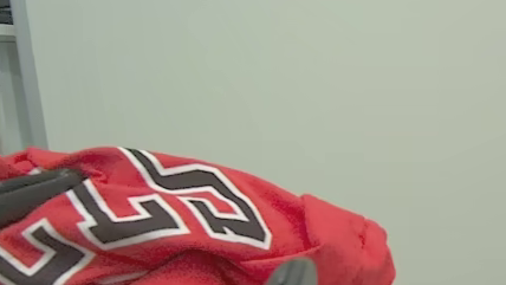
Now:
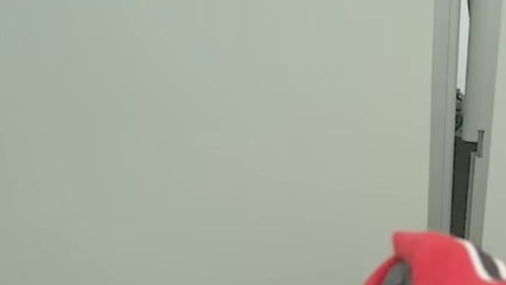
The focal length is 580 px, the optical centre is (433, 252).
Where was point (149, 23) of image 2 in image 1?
[505, 110]
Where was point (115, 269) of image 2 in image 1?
out of view
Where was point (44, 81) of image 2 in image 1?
[412, 162]
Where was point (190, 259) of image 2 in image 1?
out of view
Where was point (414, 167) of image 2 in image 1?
out of view
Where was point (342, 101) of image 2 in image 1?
out of view
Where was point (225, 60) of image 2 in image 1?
out of view
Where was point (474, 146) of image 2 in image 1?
out of view
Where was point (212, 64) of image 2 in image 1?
out of view
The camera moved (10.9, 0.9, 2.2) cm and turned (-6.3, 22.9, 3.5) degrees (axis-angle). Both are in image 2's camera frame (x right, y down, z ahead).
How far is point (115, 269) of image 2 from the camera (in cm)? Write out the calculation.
Same point in image 1: out of view, so can't triangulate
Estimated depth ≈ 70.3 cm
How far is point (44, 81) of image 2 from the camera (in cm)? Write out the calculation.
Same point in image 1: (412, 162)
Lens distortion: too large to triangulate
Estimated depth ≈ 61.5 cm
